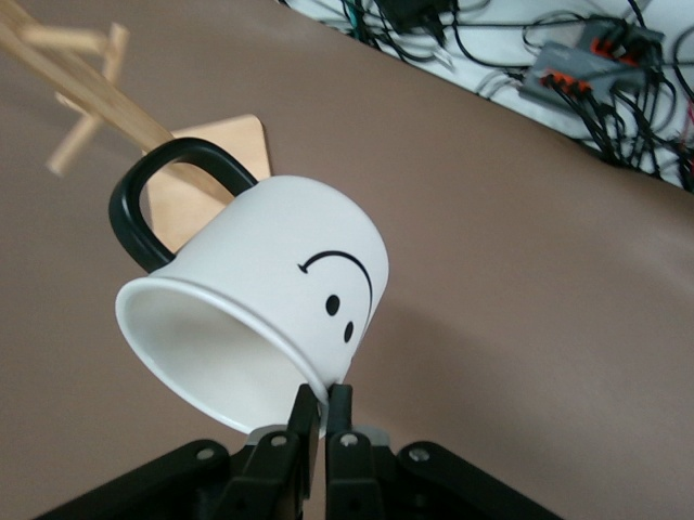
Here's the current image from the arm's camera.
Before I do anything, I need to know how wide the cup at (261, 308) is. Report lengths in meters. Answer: 0.10
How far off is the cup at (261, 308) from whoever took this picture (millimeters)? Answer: 137
